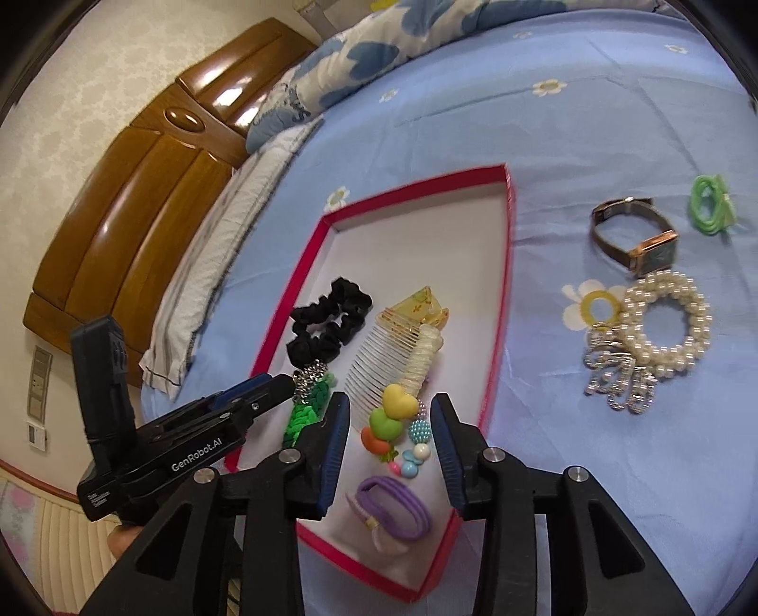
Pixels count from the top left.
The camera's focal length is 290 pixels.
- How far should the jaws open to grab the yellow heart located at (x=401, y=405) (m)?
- About 0.019m, judging by the image.
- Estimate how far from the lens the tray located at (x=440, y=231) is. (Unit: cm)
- I'd say 22.7cm.
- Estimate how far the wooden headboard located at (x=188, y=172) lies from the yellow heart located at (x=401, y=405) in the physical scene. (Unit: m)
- 1.053m or so.
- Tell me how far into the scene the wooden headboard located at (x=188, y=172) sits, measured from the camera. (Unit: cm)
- That's 72.1cm.
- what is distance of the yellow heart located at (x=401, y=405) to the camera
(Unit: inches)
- The yellow heart located at (x=401, y=405) sits about 5.8in away.
